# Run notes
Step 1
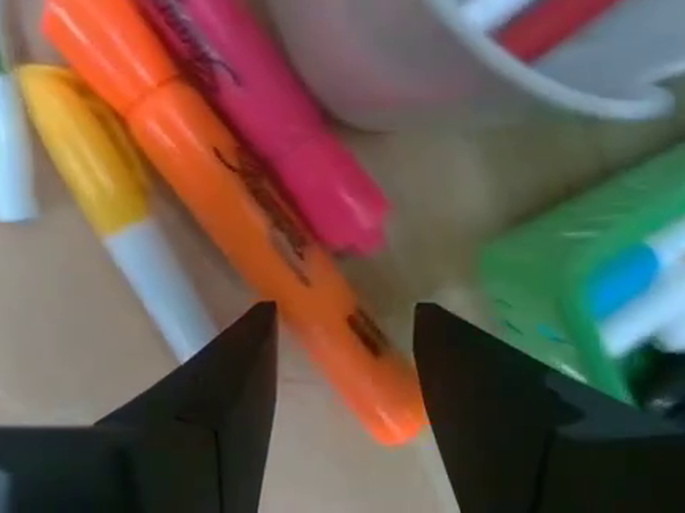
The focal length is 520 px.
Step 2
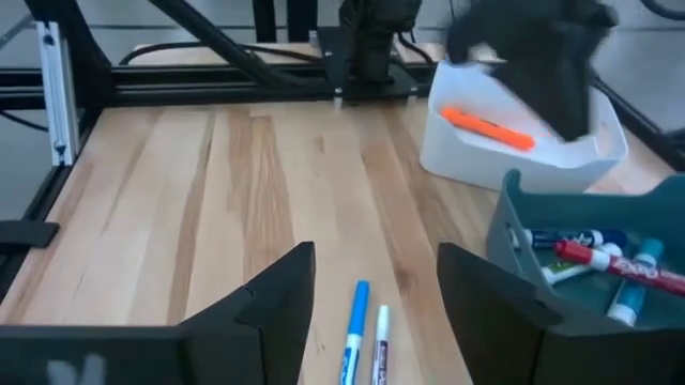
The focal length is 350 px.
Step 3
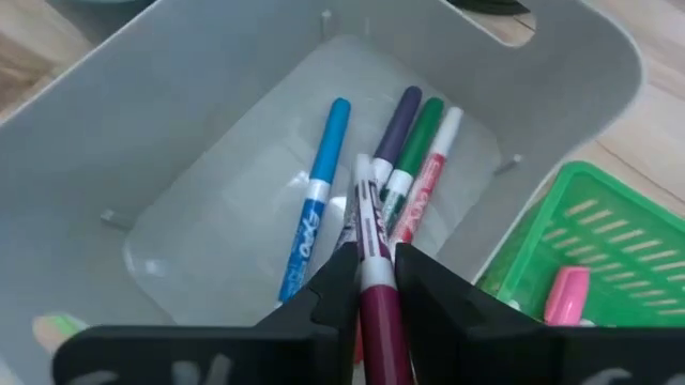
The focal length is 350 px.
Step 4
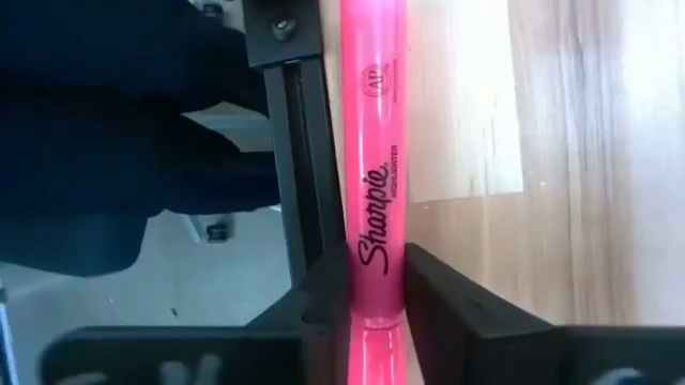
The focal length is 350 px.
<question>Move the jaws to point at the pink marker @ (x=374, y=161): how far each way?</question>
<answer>0.1 in left, 1.4 in up.</answer>
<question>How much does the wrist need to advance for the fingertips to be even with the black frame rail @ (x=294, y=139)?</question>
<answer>Approx. 0.3 in.</answer>
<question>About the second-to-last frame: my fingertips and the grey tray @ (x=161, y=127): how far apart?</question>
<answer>Approx. 4.0 in.</answer>
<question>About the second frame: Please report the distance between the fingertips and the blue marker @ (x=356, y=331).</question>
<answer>Approx. 7.1 in.</answer>
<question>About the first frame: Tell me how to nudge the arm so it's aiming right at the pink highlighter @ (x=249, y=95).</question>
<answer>0.8 in left, 1.8 in up.</answer>
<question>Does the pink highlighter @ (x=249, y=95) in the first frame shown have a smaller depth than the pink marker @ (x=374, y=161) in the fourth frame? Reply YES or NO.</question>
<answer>NO.</answer>
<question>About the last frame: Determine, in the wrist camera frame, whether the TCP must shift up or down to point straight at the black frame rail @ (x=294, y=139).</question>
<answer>Up.</answer>
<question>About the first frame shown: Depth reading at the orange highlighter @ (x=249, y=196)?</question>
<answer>Approx. 4.2 in.</answer>
